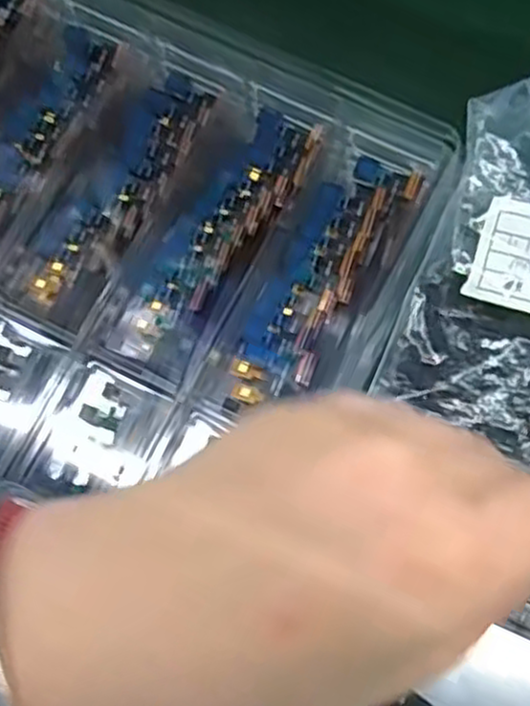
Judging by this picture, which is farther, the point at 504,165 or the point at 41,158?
the point at 41,158

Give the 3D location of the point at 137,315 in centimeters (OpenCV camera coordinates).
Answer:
(-4.6, -1.2, 27.8)

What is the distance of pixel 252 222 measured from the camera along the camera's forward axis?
29.1 cm

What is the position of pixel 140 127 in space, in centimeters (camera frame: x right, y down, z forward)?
(-4.8, -8.5, 30.9)

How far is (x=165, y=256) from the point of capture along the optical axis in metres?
0.285

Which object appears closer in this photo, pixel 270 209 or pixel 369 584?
pixel 369 584

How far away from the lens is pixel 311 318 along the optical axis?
0.912 feet

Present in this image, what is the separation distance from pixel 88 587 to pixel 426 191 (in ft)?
0.676

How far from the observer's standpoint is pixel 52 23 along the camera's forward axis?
0.324 meters

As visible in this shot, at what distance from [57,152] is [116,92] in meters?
0.034

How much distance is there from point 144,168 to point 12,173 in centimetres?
5.1

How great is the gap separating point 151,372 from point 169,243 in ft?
0.165

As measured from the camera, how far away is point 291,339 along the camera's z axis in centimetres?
27.6

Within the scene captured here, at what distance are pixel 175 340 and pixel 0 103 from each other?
12.3 cm

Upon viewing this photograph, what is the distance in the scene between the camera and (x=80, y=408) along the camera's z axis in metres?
0.266

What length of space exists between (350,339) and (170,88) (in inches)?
4.94

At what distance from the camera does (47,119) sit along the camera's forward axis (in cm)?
31.3

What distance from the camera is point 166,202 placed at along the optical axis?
0.295 meters

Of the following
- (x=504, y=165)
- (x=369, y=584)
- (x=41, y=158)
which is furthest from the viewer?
(x=41, y=158)

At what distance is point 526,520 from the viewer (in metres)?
0.139

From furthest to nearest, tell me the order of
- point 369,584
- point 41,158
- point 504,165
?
1. point 41,158
2. point 504,165
3. point 369,584

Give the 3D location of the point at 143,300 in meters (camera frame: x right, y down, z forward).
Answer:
(-0.044, -0.017, 0.280)
